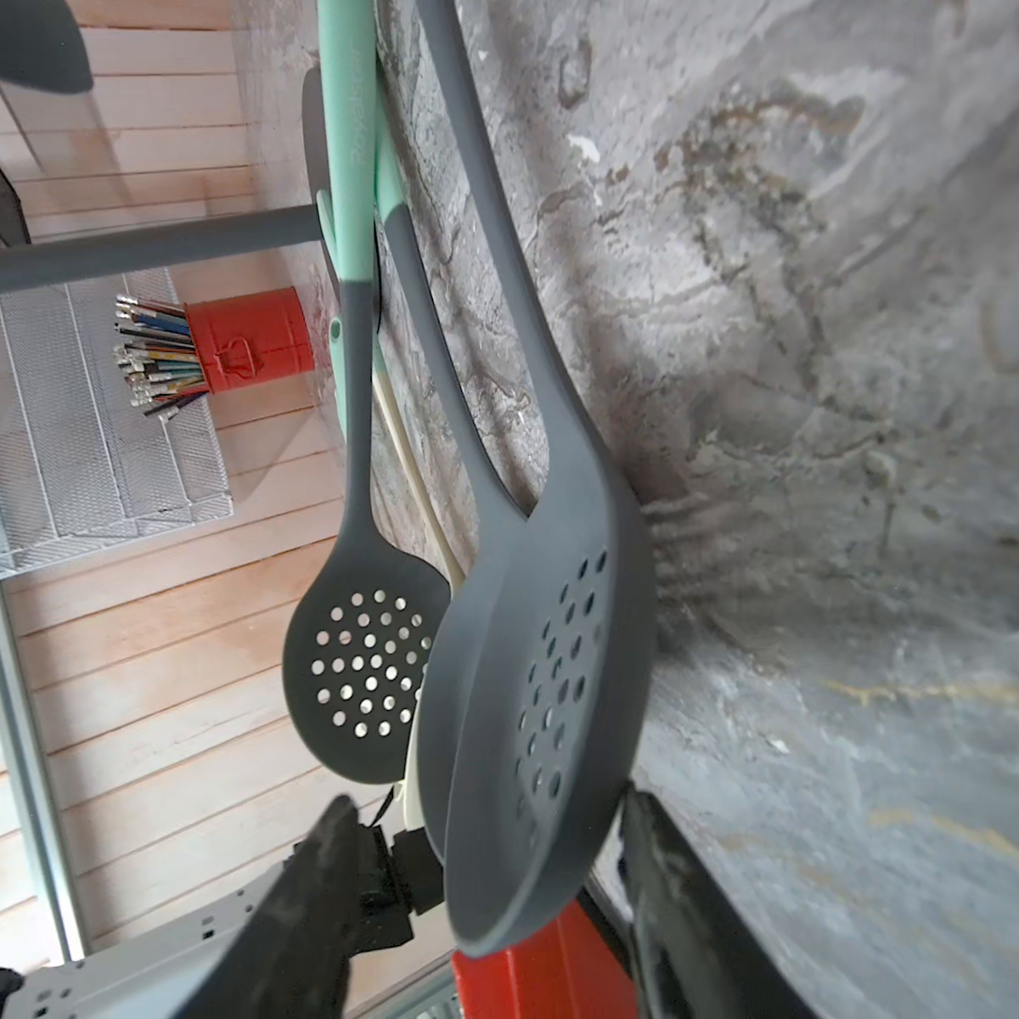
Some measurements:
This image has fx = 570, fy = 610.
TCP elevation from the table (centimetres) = 6.5
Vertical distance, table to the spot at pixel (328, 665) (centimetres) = 8.2
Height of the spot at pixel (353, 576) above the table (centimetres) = 5.9
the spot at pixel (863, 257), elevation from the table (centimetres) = 0.0
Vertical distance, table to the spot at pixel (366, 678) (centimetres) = 6.7
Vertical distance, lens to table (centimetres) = 8.4
